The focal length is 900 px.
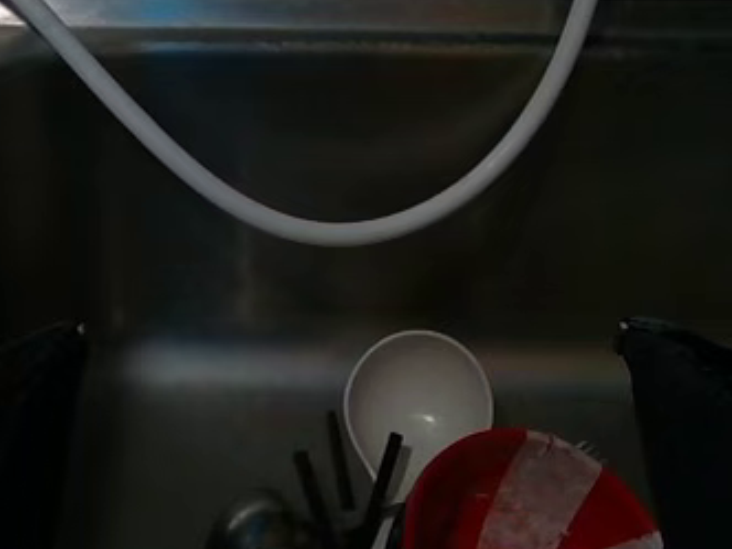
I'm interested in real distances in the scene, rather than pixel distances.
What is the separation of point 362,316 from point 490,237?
7.9 cm

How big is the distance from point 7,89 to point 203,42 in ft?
0.292

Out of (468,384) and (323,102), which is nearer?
(323,102)

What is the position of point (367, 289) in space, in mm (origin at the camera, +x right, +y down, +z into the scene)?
(0, 7, 466)

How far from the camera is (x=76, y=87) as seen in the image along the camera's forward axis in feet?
1.239

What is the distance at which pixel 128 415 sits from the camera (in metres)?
0.449

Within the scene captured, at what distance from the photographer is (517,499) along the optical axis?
1.353 feet

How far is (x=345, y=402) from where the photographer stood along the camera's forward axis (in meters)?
0.450

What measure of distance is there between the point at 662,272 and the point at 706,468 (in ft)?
1.331

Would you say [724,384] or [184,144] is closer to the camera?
[724,384]

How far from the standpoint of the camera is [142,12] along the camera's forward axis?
0.393 meters

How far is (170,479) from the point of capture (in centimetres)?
43.2

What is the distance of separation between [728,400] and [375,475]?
363 mm

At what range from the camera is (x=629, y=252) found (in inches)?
18.59

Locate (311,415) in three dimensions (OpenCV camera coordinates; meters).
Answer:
(-0.029, 0.072, 0.468)

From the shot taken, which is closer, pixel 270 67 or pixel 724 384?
pixel 724 384

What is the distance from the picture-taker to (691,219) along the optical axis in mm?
465
